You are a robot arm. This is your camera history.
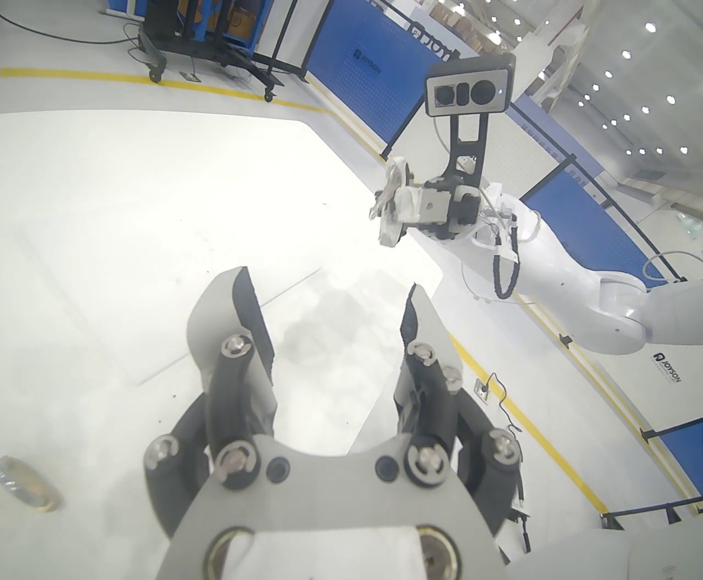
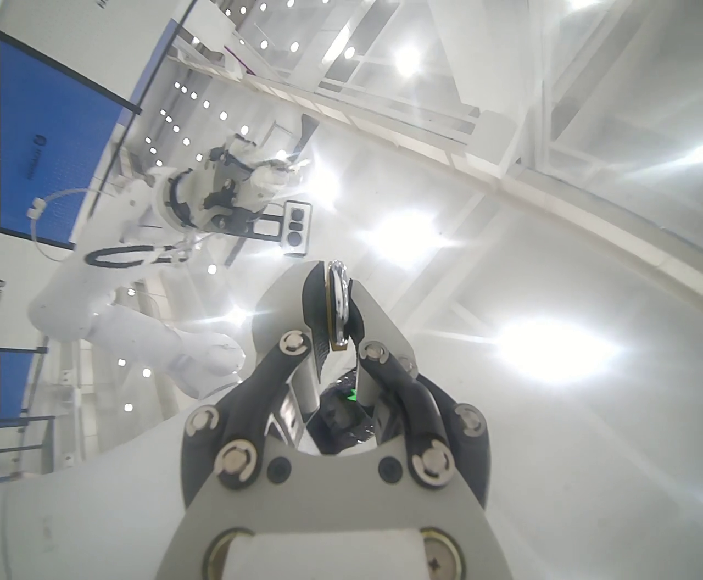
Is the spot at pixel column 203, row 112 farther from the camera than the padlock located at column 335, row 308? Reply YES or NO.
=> YES.
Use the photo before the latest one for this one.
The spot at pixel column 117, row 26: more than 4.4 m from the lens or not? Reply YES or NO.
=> NO.
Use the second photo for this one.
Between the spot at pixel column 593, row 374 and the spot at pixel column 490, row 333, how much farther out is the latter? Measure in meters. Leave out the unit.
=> 0.806
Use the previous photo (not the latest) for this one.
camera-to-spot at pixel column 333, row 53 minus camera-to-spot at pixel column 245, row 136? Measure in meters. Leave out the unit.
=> 2.378
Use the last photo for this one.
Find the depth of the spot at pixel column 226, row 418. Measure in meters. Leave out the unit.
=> 0.073
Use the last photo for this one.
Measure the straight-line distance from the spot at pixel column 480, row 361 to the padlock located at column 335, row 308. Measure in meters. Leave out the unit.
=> 3.948
